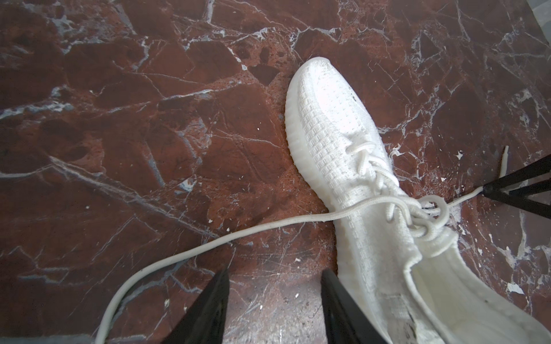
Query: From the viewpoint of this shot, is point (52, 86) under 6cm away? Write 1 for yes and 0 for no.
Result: 0
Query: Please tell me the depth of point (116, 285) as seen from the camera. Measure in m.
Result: Its depth is about 0.131m.
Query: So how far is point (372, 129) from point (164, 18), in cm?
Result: Roughly 21.6cm.
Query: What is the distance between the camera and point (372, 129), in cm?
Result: Approximately 17.6cm.
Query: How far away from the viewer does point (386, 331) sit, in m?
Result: 0.131m.
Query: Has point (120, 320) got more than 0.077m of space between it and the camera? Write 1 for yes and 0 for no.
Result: 1
